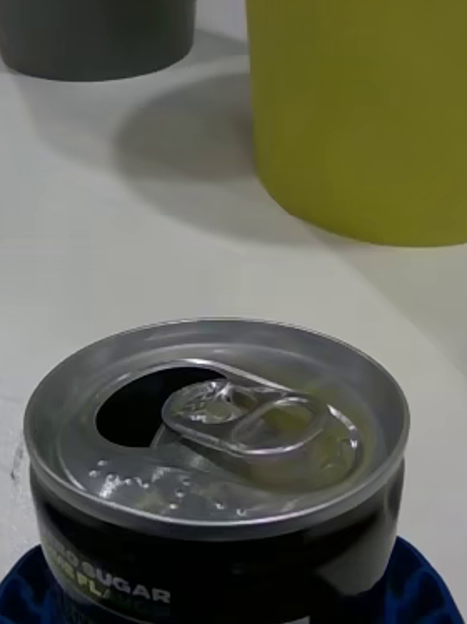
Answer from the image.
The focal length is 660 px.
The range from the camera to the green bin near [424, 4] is 245 mm.
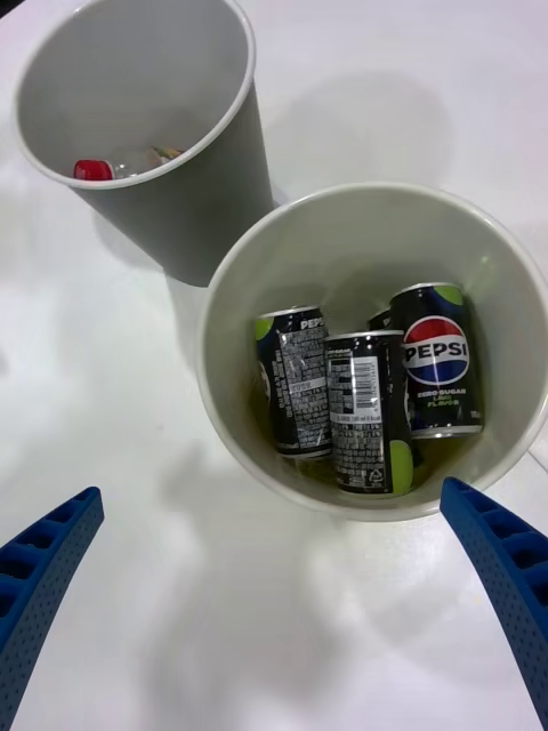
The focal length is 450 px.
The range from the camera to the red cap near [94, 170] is 427 mm.
